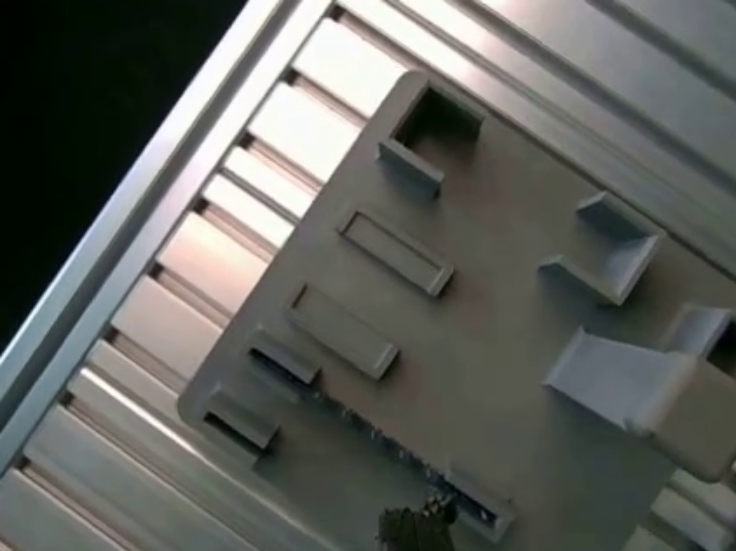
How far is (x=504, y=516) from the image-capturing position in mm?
312

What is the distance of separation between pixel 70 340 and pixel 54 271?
0.89 metres

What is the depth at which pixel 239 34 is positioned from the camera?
1.145 feet

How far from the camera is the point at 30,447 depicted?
35.0 centimetres

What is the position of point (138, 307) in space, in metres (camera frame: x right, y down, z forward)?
(-0.116, 0.016, 0.349)

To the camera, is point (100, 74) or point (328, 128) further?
point (100, 74)

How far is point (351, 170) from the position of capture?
13.38 inches

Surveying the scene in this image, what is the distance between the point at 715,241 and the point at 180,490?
0.29 m

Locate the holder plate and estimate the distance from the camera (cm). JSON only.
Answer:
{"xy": [492, 272], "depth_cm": 33.6}

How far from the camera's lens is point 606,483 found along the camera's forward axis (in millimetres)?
334

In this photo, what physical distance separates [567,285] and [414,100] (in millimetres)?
114

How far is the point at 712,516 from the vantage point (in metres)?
0.34

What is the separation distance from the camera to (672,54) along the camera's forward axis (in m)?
0.34

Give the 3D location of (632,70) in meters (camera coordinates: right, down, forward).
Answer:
(0.132, -0.102, 0.342)

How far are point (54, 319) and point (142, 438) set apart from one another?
2.93 inches

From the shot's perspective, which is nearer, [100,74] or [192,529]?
[192,529]

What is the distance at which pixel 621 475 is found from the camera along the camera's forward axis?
0.33 metres
